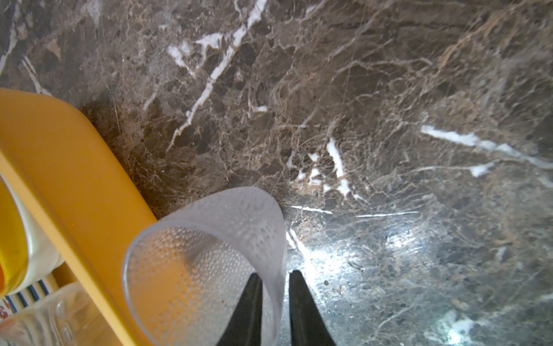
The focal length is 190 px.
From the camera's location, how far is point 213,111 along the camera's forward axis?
0.476 ft

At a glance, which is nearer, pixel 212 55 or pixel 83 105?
pixel 212 55

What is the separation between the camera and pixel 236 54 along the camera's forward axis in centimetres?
13.3

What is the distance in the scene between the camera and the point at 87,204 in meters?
0.121

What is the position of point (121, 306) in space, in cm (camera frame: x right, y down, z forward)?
(-8.8, 7.2, 11.0)

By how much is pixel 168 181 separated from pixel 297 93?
0.416 ft

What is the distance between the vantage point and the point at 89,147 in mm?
142

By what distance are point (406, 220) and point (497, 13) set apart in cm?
11.6

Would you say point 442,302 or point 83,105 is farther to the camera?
point 83,105

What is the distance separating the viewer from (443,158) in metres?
0.121

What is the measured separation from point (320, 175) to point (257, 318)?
3.61 inches

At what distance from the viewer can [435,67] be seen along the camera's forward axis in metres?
0.112

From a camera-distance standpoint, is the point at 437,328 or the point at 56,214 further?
the point at 437,328

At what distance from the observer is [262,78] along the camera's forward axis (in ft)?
0.435

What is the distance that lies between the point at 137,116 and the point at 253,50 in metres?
0.109

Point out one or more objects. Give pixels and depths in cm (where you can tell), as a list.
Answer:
- frosted grey plastic cup (209, 239)
- shallow yellow-orange plastic bin (75, 179): 12.2 cm

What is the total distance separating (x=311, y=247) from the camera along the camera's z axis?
6.02 inches

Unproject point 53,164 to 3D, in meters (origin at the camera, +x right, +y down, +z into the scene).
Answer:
(-0.133, -0.004, 0.115)
